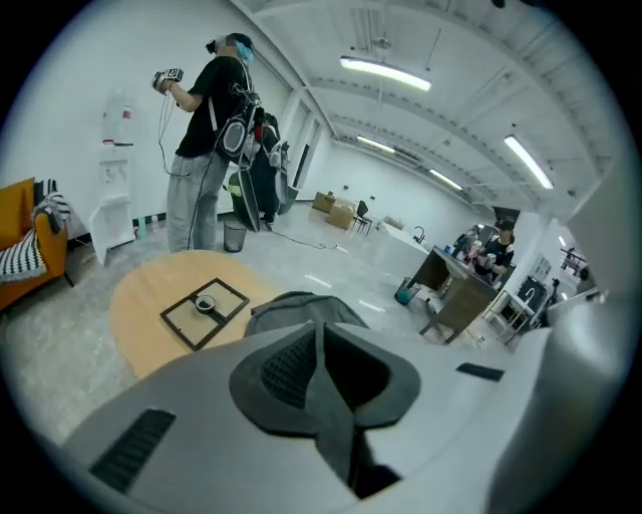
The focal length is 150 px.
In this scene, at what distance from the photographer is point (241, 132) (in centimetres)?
57.6

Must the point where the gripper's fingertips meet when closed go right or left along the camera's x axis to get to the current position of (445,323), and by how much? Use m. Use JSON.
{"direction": "right", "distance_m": 1.146}

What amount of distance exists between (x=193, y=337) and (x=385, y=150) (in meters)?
5.568

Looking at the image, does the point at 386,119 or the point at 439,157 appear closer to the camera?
the point at 386,119

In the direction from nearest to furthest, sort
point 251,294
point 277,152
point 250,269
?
point 251,294, point 250,269, point 277,152

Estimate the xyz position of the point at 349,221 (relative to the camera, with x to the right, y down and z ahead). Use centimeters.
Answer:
(70.6, -78.9, 349.8)

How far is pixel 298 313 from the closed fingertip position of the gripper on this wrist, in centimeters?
26.2

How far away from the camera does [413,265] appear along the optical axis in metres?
2.014

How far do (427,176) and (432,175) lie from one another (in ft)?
0.638

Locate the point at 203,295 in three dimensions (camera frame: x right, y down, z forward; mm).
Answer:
(-339, 120, 368)

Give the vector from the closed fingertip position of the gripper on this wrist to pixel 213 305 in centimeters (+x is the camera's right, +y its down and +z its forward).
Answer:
(-29.8, 8.6, 24.1)

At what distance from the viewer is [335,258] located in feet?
6.448

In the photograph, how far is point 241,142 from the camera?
1.981ft

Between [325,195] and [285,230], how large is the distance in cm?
265.8

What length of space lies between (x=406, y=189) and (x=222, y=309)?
225.19 inches

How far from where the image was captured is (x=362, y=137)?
367.0cm

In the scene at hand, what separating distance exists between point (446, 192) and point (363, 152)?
3223 millimetres

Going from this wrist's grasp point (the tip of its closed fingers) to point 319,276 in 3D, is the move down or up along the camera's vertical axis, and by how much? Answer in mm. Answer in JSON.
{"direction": "down", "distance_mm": 165}

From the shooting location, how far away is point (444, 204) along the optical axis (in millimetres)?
4238

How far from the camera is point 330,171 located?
4.956 meters

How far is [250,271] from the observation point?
558 millimetres

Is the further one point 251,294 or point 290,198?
point 290,198

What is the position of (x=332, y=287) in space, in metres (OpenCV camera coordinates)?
(0.120, 0.313, 1.401)

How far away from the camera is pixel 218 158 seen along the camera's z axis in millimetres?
645

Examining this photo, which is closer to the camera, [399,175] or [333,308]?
[333,308]

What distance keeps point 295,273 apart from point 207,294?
100.2 cm

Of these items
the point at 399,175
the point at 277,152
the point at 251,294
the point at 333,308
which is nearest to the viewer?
the point at 333,308
